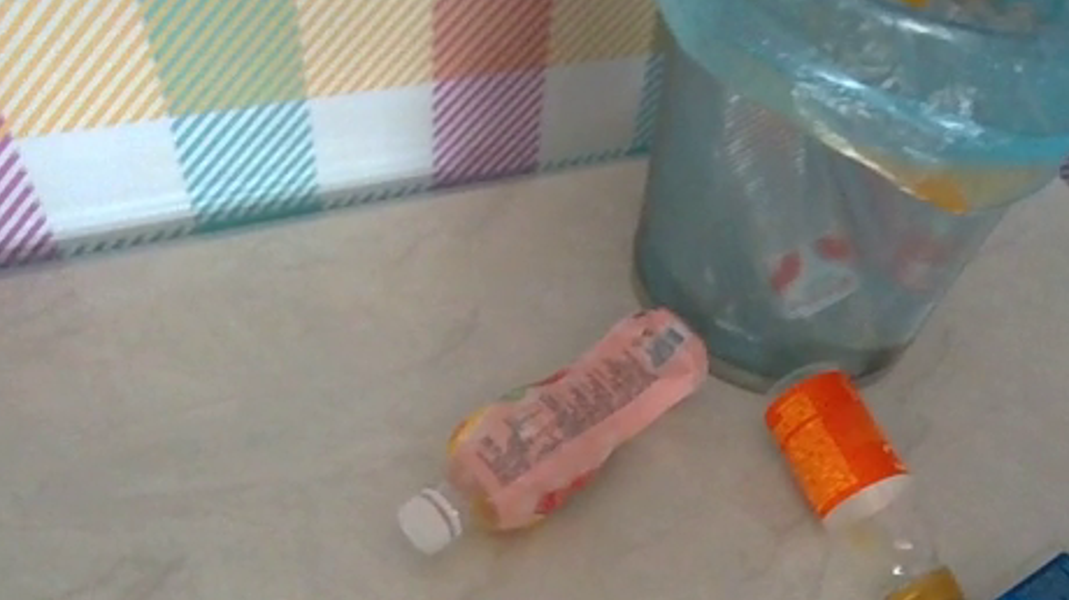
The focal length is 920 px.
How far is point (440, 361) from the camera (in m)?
0.589
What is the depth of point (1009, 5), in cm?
55.8
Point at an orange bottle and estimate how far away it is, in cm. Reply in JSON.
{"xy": [835, 447], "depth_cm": 52.5}
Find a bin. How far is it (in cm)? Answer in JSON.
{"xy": [772, 226], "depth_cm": 49.9}
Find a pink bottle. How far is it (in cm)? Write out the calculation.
Location: (575, 424)
Opposite edges: (405, 530), (703, 344)
Apparent size = √((703 - 405)² + (530 - 344)²) = 351 px
Actual size ≈ 20.7 cm
Depth = focal length · actual size / apparent size = 920 · 20.7 / 351 = 54.3 cm
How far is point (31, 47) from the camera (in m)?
0.510
